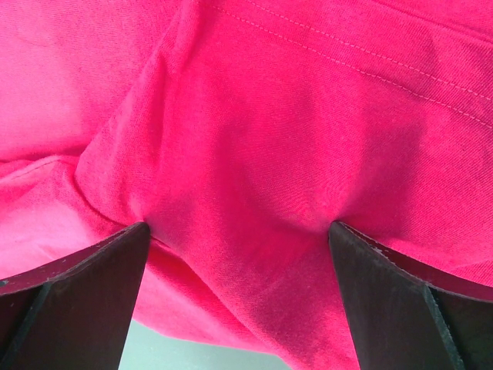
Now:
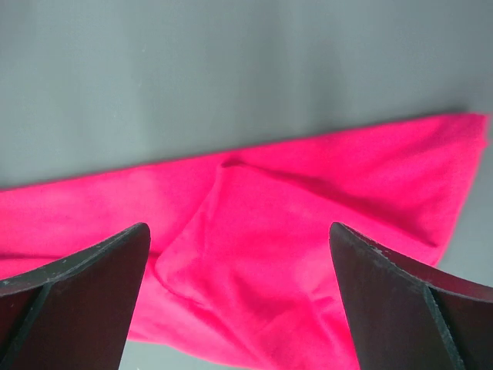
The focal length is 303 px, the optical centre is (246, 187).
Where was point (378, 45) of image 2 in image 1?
out of view
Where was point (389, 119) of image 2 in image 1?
out of view
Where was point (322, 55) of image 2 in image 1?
out of view
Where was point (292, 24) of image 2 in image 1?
out of view
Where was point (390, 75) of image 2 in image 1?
out of view
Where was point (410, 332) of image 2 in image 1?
on the gripper
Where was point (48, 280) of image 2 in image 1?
on the gripper
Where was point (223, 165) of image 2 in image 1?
out of view
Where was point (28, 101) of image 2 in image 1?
out of view
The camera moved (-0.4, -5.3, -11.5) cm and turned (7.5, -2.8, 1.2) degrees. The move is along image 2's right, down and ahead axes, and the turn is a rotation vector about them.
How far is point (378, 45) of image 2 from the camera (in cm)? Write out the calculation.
In image 1: out of view, so can't triangulate
Estimated depth ≈ 19.8 cm
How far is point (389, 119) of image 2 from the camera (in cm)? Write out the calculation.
In image 1: out of view, so can't triangulate
Estimated depth ≈ 20.8 cm
